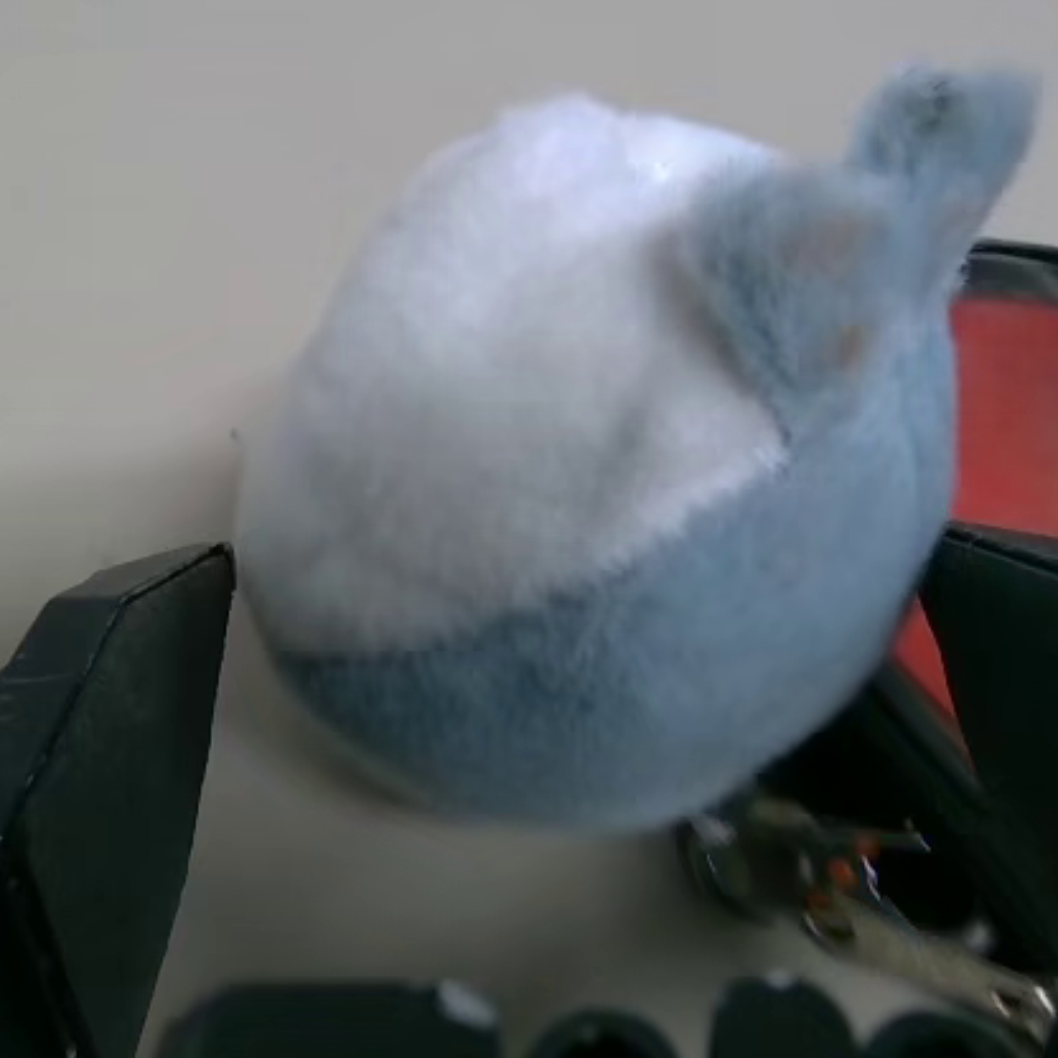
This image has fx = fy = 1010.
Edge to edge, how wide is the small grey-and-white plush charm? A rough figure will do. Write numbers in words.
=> Sixty-one millimetres.
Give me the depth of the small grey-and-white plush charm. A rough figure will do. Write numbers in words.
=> Seventy millimetres.
